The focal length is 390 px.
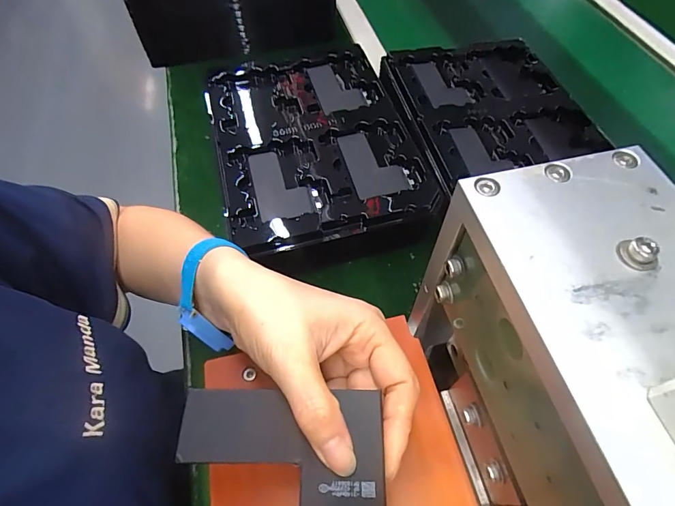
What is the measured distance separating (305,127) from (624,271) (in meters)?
0.373

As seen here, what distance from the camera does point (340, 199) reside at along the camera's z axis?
396 mm

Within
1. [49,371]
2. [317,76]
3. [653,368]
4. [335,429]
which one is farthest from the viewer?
[317,76]

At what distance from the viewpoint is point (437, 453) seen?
22.5 cm

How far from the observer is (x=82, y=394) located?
19.9cm

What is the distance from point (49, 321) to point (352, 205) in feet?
0.854

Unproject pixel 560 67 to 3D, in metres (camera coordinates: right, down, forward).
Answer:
(0.398, -0.330, 0.703)

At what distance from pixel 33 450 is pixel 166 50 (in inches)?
22.39

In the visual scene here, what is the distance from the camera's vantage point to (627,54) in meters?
0.657

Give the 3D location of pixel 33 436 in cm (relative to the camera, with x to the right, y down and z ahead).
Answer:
(-13.5, 8.1, 17.5)

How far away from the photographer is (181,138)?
21.09 inches

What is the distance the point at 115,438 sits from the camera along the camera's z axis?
0.201 metres

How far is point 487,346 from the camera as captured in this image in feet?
0.547

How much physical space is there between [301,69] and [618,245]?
468mm

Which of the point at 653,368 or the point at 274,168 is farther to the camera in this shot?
the point at 274,168

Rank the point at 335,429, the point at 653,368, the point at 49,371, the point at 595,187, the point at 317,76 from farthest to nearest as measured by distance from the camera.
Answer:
the point at 317,76, the point at 49,371, the point at 335,429, the point at 595,187, the point at 653,368

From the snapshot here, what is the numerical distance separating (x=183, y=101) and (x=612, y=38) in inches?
27.69

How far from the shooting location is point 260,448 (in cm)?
18.3

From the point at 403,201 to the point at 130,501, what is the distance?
0.313 m

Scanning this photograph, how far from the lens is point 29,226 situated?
25.1cm

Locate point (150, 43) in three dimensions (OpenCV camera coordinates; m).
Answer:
(-0.275, -0.307, 0.580)

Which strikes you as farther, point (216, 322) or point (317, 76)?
point (317, 76)

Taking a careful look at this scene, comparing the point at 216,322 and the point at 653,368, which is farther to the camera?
the point at 216,322
